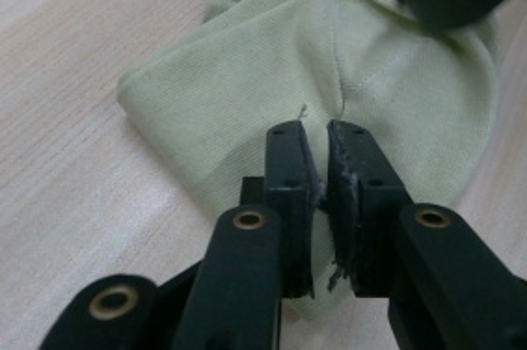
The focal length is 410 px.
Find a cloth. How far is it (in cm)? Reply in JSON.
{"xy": [308, 41], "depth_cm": 11.9}
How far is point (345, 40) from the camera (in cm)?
12.0
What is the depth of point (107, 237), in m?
0.107
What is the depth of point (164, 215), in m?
0.111
